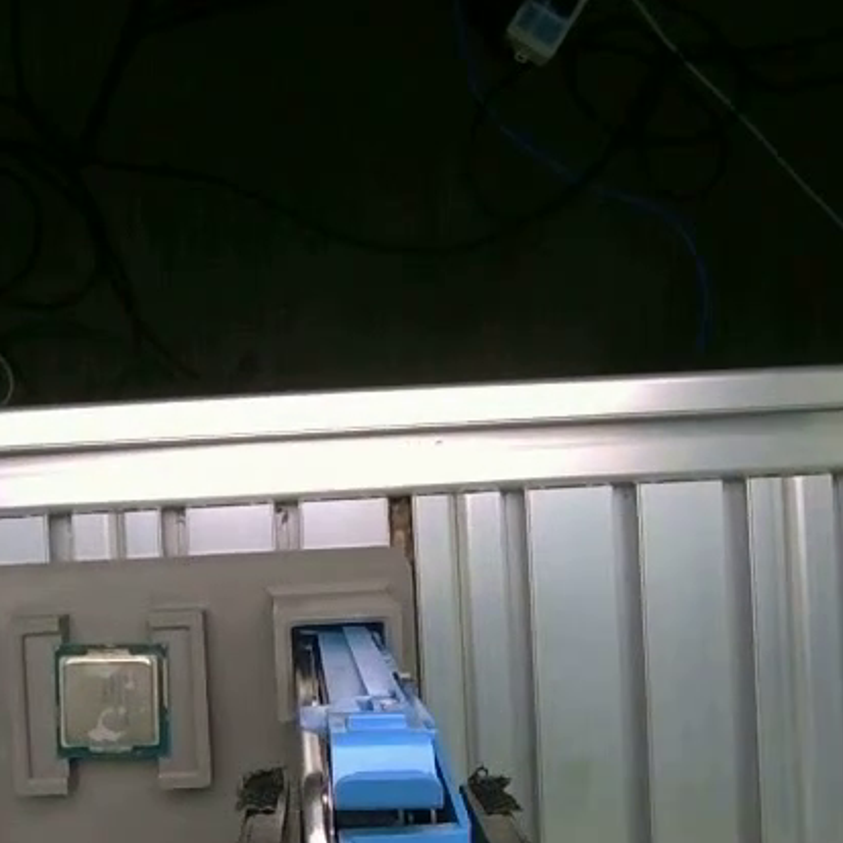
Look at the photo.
Considering only the image's vertical axis, the way the grey holder tray located at column 233, row 586 lies from the disk is up.
toward the disk, the camera-relative depth direction for the grey holder tray located at column 233, row 586: closer
To be horizontally centred in the photo, the processor chip would need to move right.
To place the processor chip at the disk, the robot would have to move it horizontally to the right in the image.
toward the processor chip, the camera-relative depth direction for the disk: farther
To reach the grey holder tray located at column 233, row 586, the disk would have to move horizontally in the image, toward the left.
